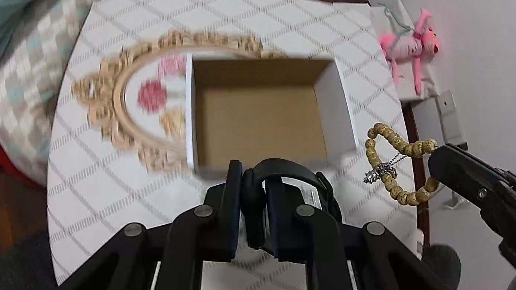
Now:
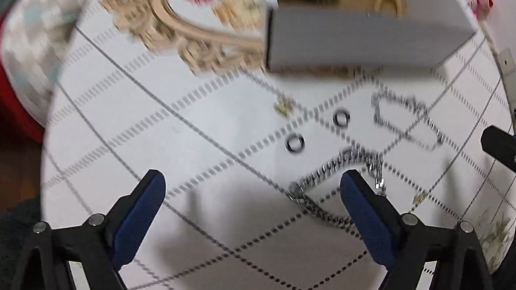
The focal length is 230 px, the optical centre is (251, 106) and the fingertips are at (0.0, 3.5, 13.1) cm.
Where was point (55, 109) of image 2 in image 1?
[52, 184]
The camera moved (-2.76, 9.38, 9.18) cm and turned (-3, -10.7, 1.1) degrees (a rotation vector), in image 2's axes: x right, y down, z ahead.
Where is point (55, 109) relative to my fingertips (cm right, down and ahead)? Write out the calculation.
In image 1: (52, 184)
Lens distortion: too large to triangulate
Depth ≈ 16.8 cm
Right of the camera ≈ -19.7 cm
Down from the camera ≈ 0.3 cm
From the fingertips = (right, down, depth) - fingertips = (-19.7, 0.3, 16.8) - (0.0, 3.5, 13.1) = (-19.7, -3.2, 3.7) cm
Between the fingers? no
